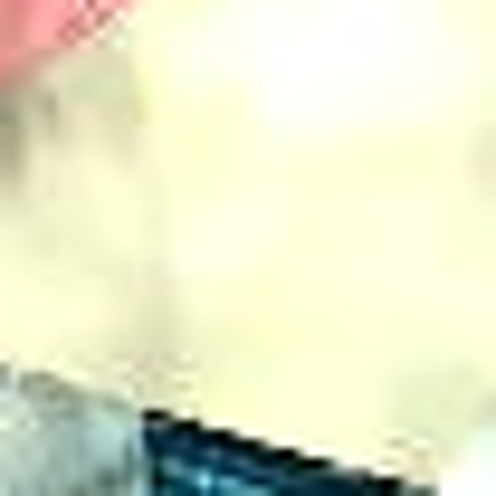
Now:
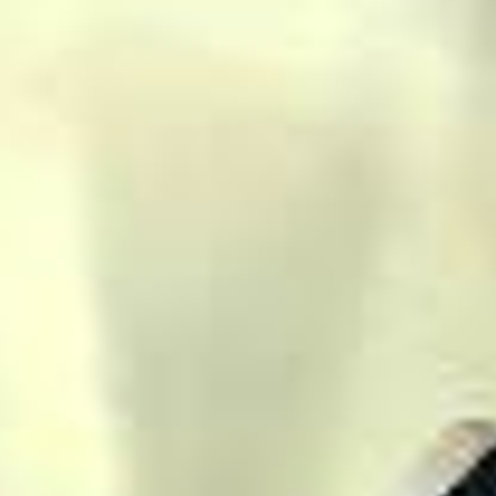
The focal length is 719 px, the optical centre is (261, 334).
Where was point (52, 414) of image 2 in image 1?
[321, 346]
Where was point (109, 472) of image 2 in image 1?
[360, 383]
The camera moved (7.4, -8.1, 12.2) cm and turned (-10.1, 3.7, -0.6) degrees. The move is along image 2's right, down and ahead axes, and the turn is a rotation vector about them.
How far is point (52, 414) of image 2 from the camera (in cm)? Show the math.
Same point in image 1: (321, 346)
Lens distortion: too large to triangulate
Depth by eye ≈ 22.7 cm
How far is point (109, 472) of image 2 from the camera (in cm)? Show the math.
Same point in image 1: (360, 383)
Lens distortion: small
Without the rotation = (360, 383) rotated by (10.1, -3.7, 0.6) degrees = (313, 257)
Parallax in y = 257 - 472 = -215 px
Pixels from centre = 257 - 334 = -77 px
Depth = (focal length × move down - pixels from centre × move ahead) / parallax = (719 × (-8.1) - (-77) × 12.2) / (-215) = (-5823.9 - (-939.4)) / (-215) = -4884.5 / (-215) = 22.7 cm
